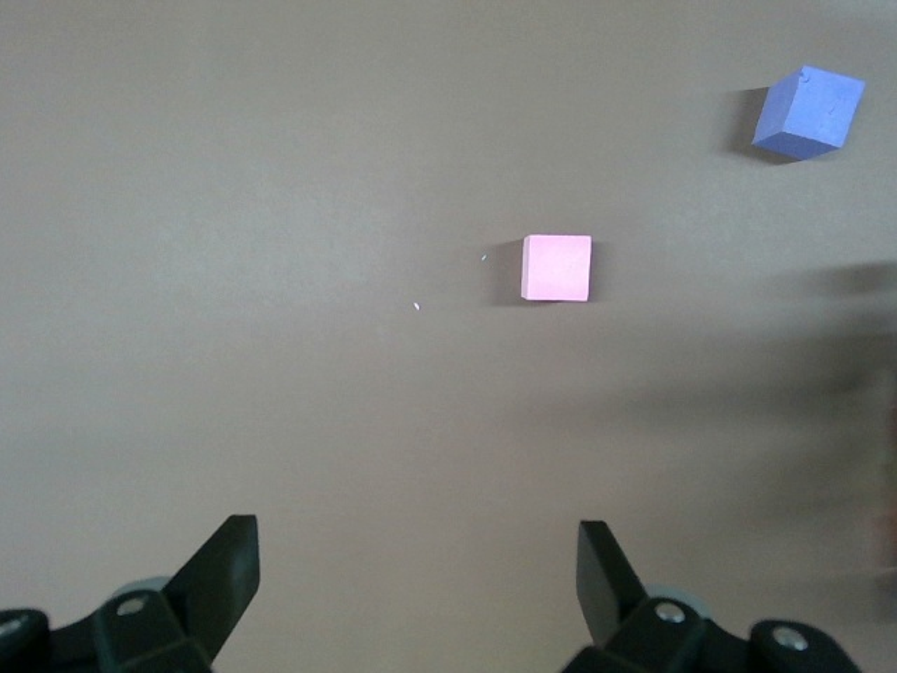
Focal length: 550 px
- If the camera swivels sideways, in which direction, right or left, does the purple block at (810, 105) get centred before it is lost?
- right
- Which has fewer pixel columns between it and the image's right edge: the pink block at (555, 260) or the purple block at (810, 105)?
- the purple block
